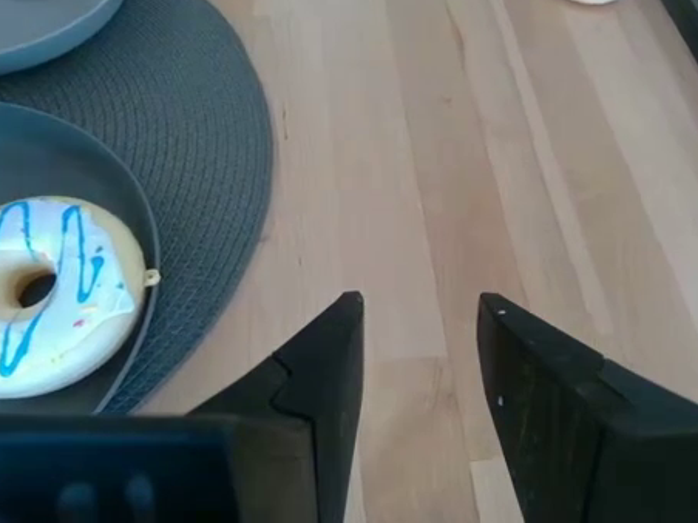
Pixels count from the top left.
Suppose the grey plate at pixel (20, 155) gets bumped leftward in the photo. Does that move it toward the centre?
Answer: no
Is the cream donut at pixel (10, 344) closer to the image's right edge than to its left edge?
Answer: no
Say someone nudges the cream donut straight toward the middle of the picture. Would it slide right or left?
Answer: right
